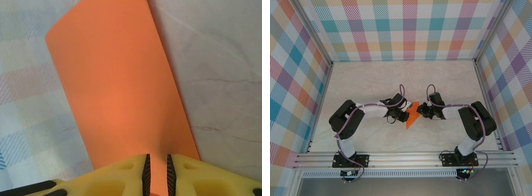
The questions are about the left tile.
Prompt: From the jaws, how far left or right is the paper @ (118, 74)? No need to be exact.
Response: left 2 cm

Prompt: How far in the gripper's pointing direction does the paper @ (118, 74) lie beyond the fingertips? No need to be exact.
Response: 3 cm

